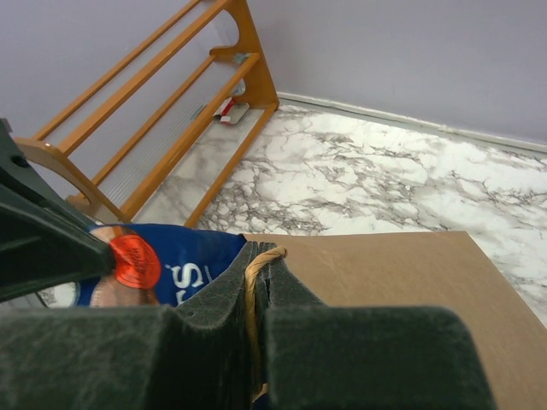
<question>Which one's nearer, the point at (211, 289) or the point at (59, 51)?</question>
<answer>the point at (211, 289)</answer>
<question>How far back from the lens is the point at (438, 108)? Give it in centimetres. A rough figure will do. Say it as you would aloud.</question>
<answer>sixty-five centimetres</answer>
<question>depth of the point at (504, 41)
Give it in centimetres. A rough figure will do. Say it as you would aloud.</question>
<answer>fifty centimetres</answer>
<question>Relative to the point at (26, 209), how far back does the point at (360, 169) sit? Give it in centimetres. A rough figure will do. Say it as you would aloud.</question>
<answer>fifty centimetres</answer>
<question>I'm checking: the point at (357, 83) further than 200 centimetres from the camera? Reply YES or NO.</question>
<answer>NO</answer>
<question>What's the as-the-crow-flies distance from the point at (438, 108) to the point at (360, 169)? Give it in centimetres. A rough figure will do. Say it as you would aloud.</question>
<answer>nineteen centimetres</answer>
